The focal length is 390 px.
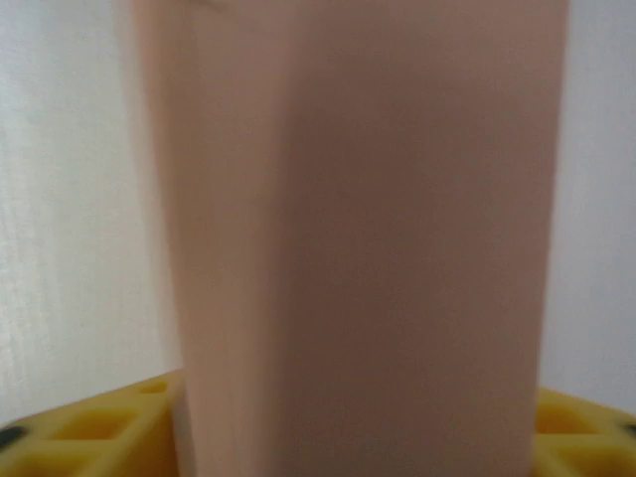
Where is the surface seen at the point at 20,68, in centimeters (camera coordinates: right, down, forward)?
(-8.5, -4.8, 10.8)

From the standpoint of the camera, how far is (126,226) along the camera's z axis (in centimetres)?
12.4

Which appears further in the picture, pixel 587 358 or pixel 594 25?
pixel 587 358

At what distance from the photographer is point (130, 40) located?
0.11 meters

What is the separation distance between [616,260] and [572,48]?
4.00 inches

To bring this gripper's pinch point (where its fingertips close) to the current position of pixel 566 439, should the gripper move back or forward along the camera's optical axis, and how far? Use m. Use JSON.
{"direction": "back", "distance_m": 0.034}

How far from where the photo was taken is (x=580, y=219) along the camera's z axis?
0.17 meters

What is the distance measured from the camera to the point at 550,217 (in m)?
0.17

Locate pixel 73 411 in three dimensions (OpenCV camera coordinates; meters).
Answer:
(-0.045, 0.031, 0.069)

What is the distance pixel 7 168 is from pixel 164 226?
4.6 cm

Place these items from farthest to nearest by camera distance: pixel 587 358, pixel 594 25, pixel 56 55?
pixel 587 358, pixel 594 25, pixel 56 55

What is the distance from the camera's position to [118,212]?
0.12 m

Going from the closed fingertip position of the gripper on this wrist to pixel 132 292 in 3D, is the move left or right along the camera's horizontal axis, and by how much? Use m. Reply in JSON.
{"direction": "left", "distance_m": 0.063}

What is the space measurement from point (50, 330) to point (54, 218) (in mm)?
37

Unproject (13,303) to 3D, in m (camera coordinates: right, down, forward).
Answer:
(-0.095, 0.020, 0.119)

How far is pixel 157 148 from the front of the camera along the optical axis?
4.78 inches

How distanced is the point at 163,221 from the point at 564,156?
0.537ft

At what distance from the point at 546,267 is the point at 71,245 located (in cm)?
18.9

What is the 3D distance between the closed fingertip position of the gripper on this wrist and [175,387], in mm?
34

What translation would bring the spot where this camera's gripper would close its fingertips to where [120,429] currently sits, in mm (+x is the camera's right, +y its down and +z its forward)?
(-37, -1, -23)

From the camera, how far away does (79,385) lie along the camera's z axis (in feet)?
0.42

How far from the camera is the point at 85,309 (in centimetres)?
12.5

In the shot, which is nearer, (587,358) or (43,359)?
(43,359)

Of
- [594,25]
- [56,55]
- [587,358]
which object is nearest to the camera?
[56,55]

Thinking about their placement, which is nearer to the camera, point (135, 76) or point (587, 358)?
point (135, 76)

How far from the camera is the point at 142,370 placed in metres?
0.13

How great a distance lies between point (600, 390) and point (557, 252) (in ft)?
0.29
